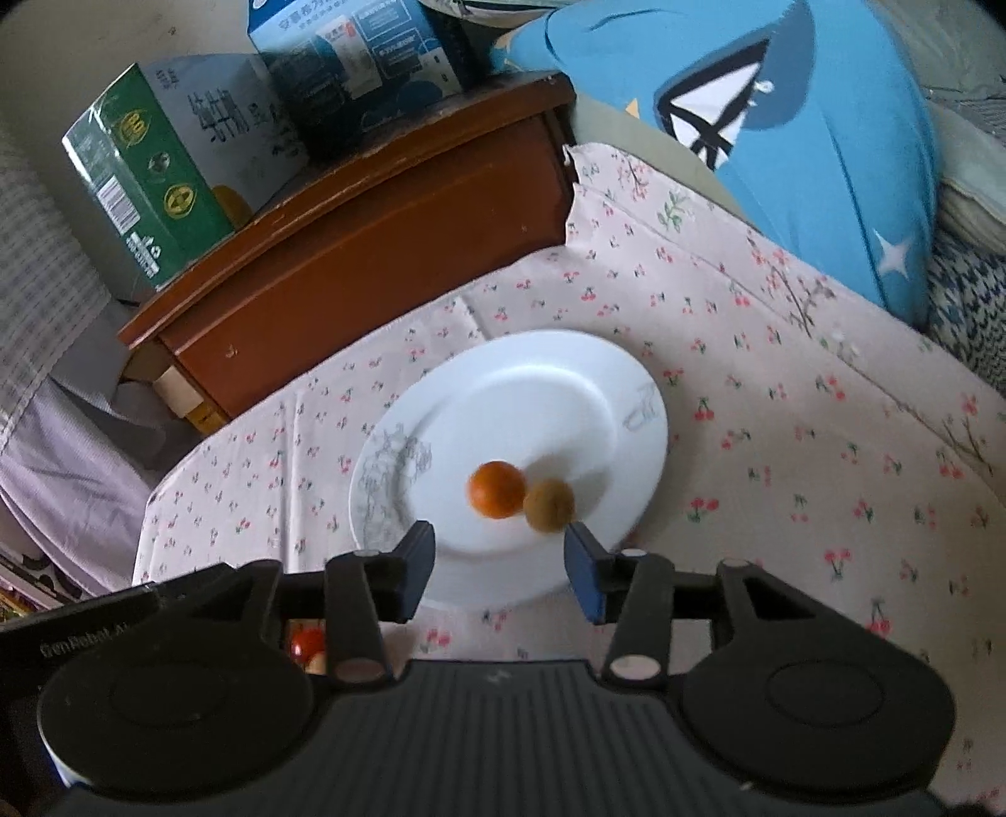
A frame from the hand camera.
[request] width of the brown kiwi-like fruit at (550,503) (cm)? Number only.
[reply] 2.6
[request] Which of the brown kiwi-like fruit at (550,503) or the green box is the shorter distance from the camera?
[reply] brown kiwi-like fruit
[request] how far apart the brown kiwi-like fruit at (550,503) and the white oval plate at (567,406)
Use cm. Number only.
[reply] 8.0
[request] How far from the camera would you say the white oval plate is (cm)? Number only.
[reply] 29.1
